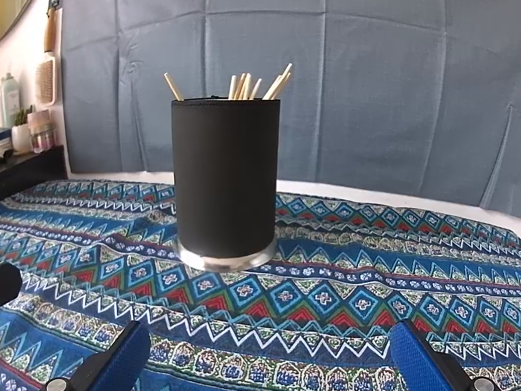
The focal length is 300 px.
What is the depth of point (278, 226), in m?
0.395
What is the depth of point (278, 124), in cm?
27.6
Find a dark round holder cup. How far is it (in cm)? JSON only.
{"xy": [224, 144], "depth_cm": 24.9}
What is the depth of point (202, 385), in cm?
17.9
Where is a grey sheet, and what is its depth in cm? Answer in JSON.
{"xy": [433, 43], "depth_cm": 36.6}
